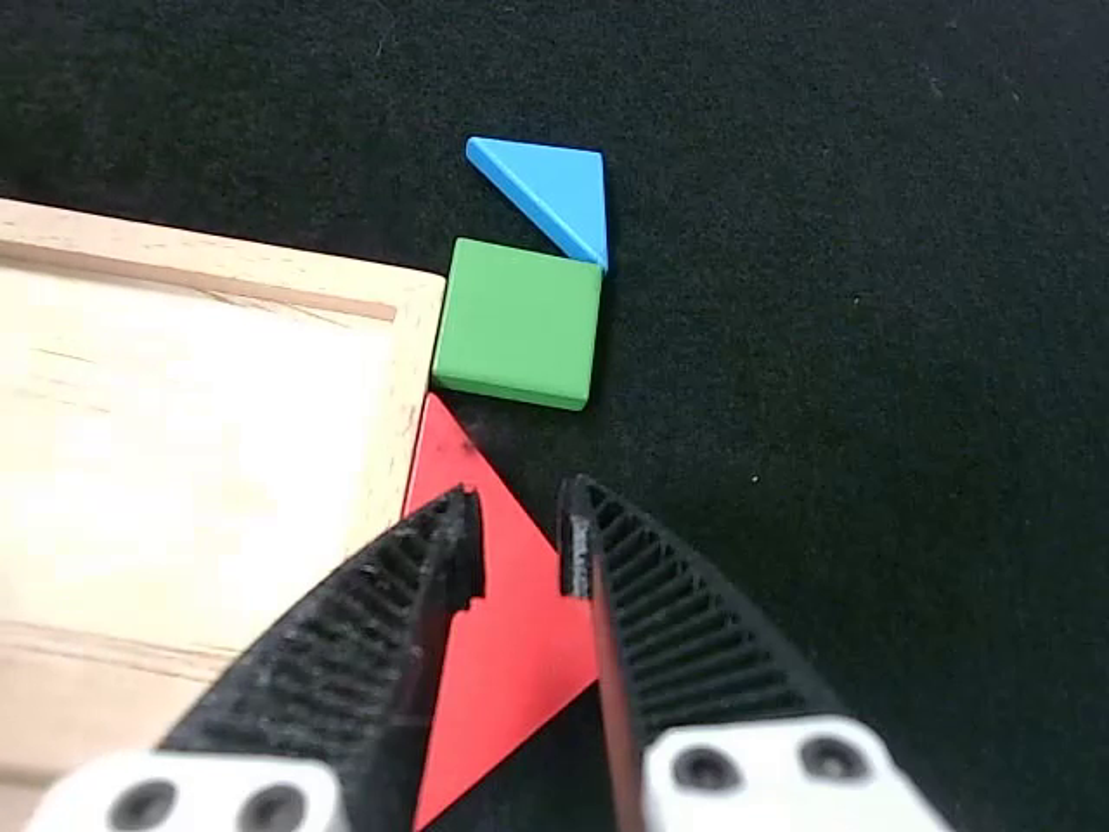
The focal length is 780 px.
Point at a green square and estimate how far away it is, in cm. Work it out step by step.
Position in the image: (517, 333)
Opposite edges: (444, 311), (594, 338)
Size in the image = √((594 - 444)² + (338 - 311)²) = 152 px
Real size ≈ 3.5 cm
Distance = focal length · real size / size in the image = 780 · 3.5 / 152 = 18.0 cm
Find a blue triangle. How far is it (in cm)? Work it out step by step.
Position in the image: (557, 182)
Opposite edges: (527, 214), (589, 151)
Size in the image = √((589 - 527)² + (214 - 151)²) = 88 px
Real size ≈ 2.3 cm
Distance = focal length · real size / size in the image = 780 · 2.3 / 88 = 20.4 cm
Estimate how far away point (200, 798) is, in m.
0.072
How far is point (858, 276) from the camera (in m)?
0.207
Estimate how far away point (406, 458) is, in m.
0.167
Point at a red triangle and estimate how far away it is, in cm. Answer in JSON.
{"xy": [522, 659], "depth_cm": 15.7}
